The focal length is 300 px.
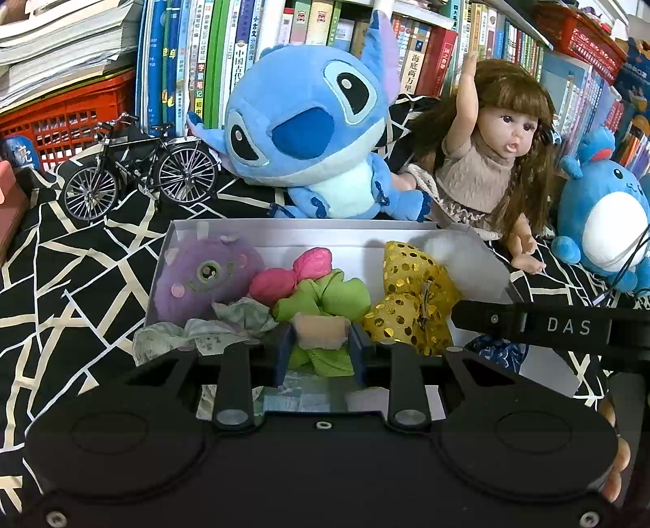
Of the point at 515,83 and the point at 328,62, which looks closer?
the point at 328,62

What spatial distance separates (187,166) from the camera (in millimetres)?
282

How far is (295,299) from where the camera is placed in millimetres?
180

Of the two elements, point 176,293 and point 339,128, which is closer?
point 176,293

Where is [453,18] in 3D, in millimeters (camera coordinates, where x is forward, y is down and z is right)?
(274, -309, 168)

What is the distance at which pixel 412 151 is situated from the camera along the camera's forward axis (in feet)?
1.157

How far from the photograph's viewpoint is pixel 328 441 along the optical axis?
5.2 cm

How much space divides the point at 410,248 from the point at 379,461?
0.699ft

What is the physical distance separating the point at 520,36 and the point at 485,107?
9.71 inches

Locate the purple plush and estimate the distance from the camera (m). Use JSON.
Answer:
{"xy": [207, 276], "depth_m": 0.171}

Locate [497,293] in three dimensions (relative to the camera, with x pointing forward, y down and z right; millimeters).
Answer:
(230, 32, 151)

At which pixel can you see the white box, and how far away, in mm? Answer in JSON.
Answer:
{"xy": [284, 233], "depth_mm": 258}

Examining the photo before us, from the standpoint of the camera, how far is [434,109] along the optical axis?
30.2 centimetres

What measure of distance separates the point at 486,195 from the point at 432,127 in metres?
0.102

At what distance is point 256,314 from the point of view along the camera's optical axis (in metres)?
0.167

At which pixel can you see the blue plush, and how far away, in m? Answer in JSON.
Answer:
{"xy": [309, 134], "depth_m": 0.210}

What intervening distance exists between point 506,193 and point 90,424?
397mm

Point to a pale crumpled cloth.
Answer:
[227, 325]

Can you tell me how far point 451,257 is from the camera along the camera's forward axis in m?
0.241

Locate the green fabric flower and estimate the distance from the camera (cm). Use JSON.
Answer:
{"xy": [325, 300], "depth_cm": 19.8}

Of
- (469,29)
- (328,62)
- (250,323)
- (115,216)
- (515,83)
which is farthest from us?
(469,29)

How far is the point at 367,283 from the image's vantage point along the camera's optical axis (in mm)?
253
